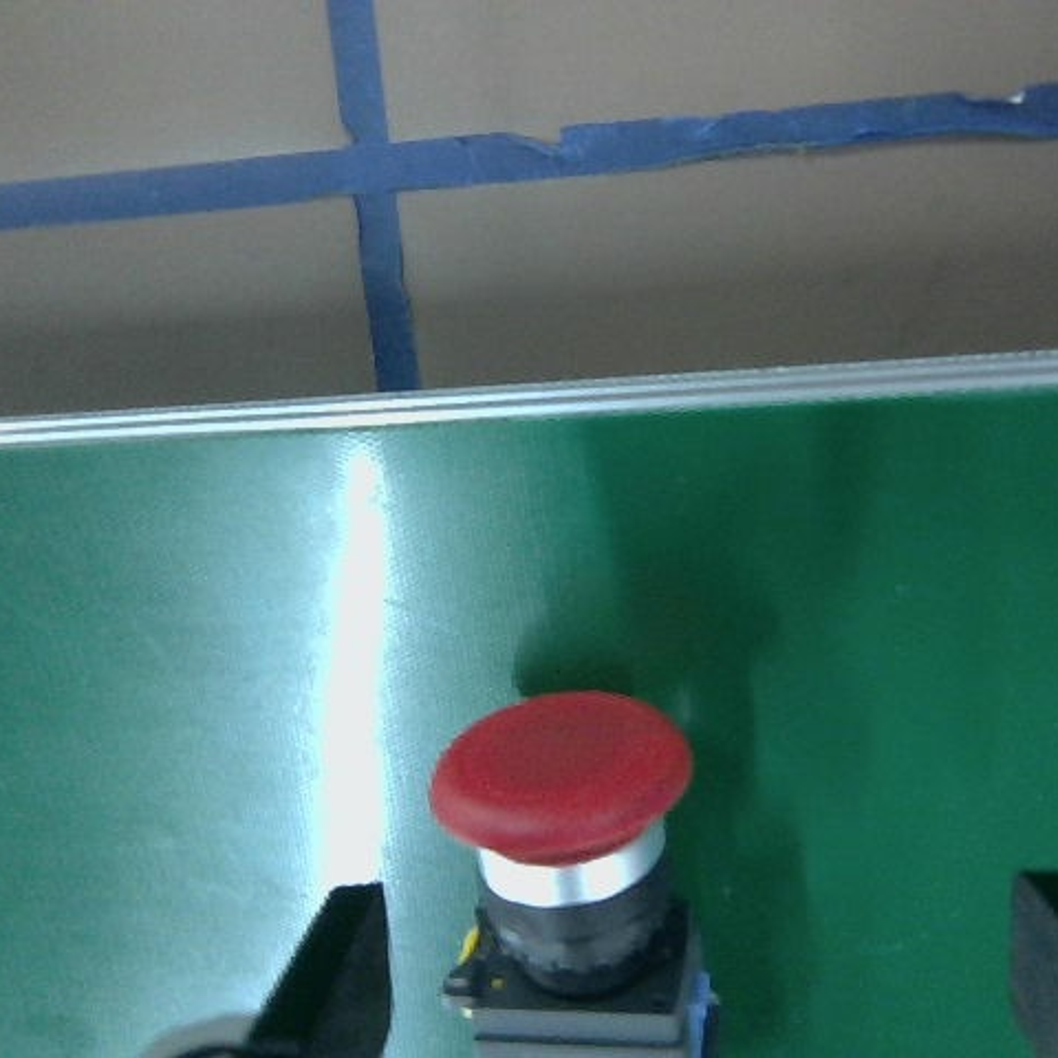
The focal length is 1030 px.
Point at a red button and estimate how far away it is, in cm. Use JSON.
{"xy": [560, 776], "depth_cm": 14.7}
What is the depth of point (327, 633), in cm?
17.3
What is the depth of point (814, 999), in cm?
17.9
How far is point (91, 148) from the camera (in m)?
0.225
